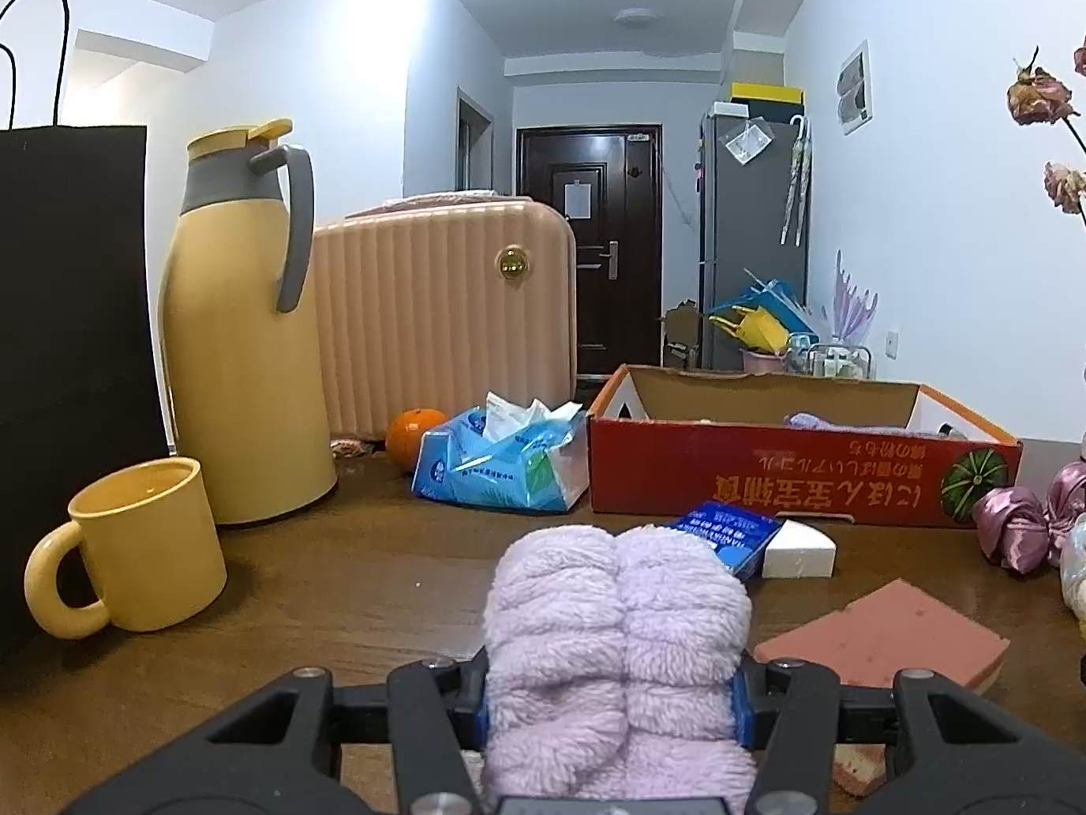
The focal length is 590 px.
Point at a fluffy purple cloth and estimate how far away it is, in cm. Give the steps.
Pixel: (616, 643)
Opposite edges: (489, 670), (734, 670)
Apparent span = 734 - 489 = 245 px
True span ~ 4.7 cm
Depth = focal length * true span / apparent span = 590 * 4.7 / 245 = 11.3 cm
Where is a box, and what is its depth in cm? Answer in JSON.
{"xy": [673, 440], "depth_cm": 39.0}
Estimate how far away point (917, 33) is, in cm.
120.8
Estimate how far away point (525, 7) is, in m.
2.76
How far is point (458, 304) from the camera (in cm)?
50.5
